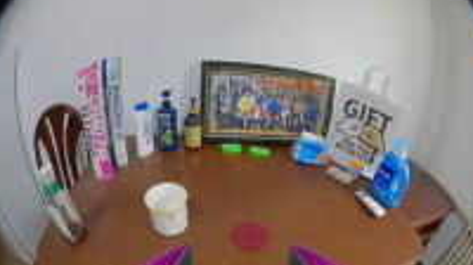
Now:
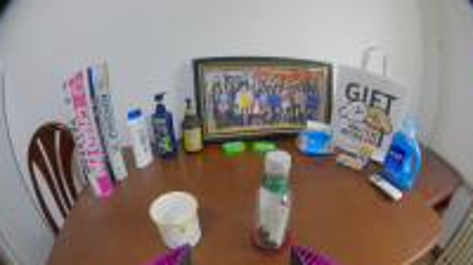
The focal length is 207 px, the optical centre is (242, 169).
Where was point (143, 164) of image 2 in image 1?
[144, 154]
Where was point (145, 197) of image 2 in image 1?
[142, 184]
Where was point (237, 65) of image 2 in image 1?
[243, 70]
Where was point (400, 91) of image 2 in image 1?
[397, 112]
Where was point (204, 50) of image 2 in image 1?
[212, 54]
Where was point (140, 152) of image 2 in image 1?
[143, 142]
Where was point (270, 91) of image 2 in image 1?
[272, 98]
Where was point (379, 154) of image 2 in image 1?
[369, 171]
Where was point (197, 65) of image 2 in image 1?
[205, 67]
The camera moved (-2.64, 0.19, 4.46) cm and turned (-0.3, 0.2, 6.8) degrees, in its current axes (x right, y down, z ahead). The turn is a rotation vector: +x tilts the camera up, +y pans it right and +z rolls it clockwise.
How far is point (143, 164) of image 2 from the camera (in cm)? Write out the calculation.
In image 1: (144, 154)
Lens distortion: too large to triangulate
Estimated depth ≈ 67.8 cm
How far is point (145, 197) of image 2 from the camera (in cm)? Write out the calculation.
In image 1: (142, 184)
Lens distortion: too large to triangulate
Estimated depth ≈ 54.3 cm
